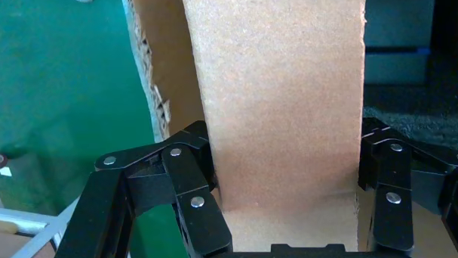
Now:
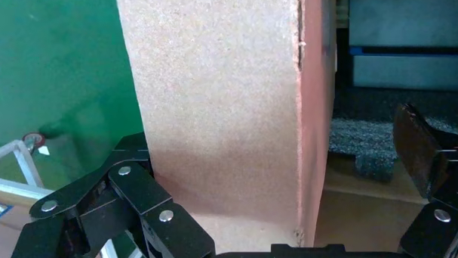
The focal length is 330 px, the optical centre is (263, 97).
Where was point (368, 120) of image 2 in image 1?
hidden
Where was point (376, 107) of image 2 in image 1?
hidden
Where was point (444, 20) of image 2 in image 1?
[375, 23]
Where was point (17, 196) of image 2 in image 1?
out of view
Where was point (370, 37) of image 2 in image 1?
hidden
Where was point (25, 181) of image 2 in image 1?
out of view
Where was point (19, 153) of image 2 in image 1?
out of view
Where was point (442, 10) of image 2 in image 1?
[372, 15]
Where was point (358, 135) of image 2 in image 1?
hidden
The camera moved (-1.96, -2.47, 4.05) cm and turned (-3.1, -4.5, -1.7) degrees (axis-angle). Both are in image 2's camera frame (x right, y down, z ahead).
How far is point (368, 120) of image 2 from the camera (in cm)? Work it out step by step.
In image 1: hidden, so can't triangulate
Depth ~ 32.4 cm
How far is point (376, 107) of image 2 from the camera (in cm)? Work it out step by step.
In image 1: hidden, so can't triangulate
Depth ~ 34.0 cm
